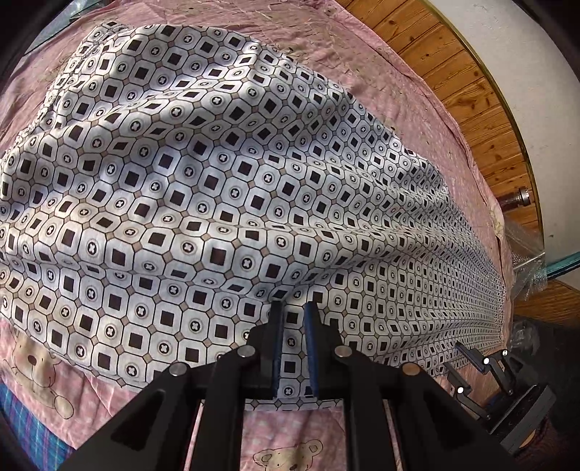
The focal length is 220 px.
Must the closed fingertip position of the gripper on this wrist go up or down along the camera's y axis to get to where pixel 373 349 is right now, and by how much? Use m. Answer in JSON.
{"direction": "down", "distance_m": 0.043}

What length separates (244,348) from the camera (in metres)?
0.079

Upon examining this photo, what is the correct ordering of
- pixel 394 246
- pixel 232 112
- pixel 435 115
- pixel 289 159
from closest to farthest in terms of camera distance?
pixel 232 112
pixel 289 159
pixel 394 246
pixel 435 115

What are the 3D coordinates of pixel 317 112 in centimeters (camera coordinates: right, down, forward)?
(2.0, -10.2, 14.6)

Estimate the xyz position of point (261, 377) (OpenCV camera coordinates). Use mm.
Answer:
(-10, 45, 67)

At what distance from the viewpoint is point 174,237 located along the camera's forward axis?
3.92 inches

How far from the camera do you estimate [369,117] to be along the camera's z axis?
0.583 ft

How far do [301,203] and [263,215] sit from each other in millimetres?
27

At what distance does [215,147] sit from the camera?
0.118 metres

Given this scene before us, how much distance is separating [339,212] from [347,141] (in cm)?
7.0

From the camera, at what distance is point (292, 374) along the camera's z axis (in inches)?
4.61

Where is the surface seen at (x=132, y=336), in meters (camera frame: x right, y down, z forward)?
(-0.081, 0.045, 0.086)

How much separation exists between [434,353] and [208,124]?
294 millimetres

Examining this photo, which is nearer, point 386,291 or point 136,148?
point 136,148

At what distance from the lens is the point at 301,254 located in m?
0.122

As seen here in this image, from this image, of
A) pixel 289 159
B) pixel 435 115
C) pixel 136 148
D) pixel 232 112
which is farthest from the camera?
pixel 435 115

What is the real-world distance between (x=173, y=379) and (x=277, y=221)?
101 millimetres

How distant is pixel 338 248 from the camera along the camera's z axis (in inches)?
5.31

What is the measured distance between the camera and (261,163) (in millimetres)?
132

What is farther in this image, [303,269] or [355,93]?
[355,93]

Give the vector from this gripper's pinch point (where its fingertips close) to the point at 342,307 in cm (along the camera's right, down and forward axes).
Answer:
(3.5, 0.5, 1.3)

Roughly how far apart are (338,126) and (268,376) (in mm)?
182

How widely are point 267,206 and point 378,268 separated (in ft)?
0.331

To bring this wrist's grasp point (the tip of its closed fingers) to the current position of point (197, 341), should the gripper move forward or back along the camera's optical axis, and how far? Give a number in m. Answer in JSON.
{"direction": "back", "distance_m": 0.029}

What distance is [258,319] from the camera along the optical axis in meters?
0.120

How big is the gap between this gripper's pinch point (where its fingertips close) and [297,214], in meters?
0.057

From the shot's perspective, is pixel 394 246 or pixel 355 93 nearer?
pixel 394 246
